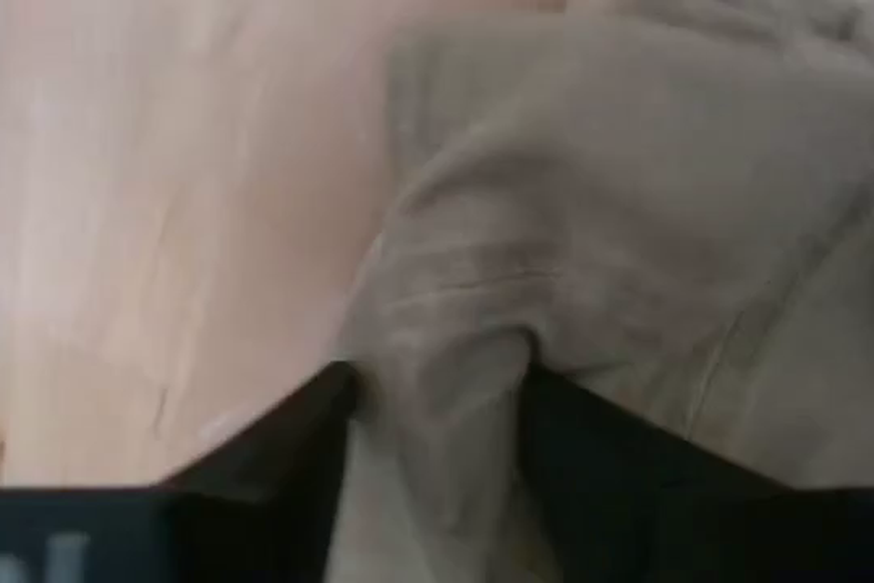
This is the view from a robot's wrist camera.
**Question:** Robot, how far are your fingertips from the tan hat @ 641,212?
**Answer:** 5.2 centimeters

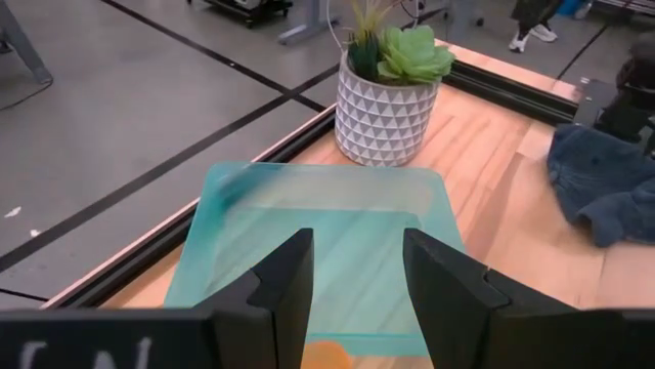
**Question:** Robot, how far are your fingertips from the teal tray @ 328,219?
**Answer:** 28.8 centimeters

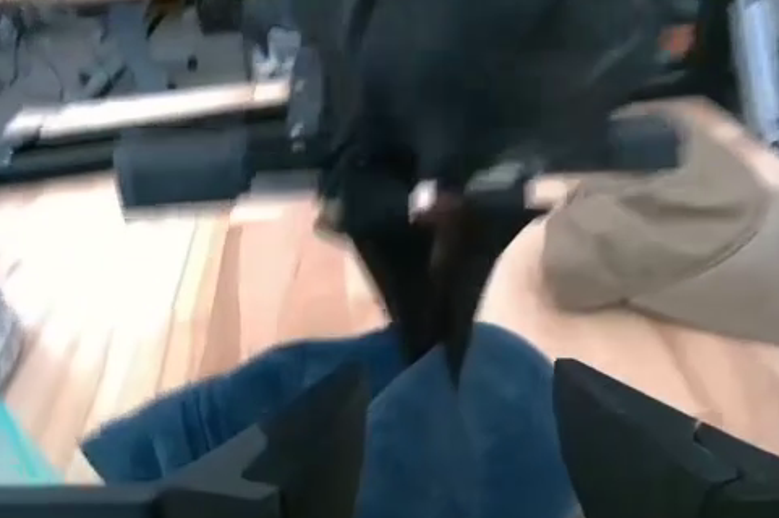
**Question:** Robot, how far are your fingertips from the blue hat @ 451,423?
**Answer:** 7.2 centimeters

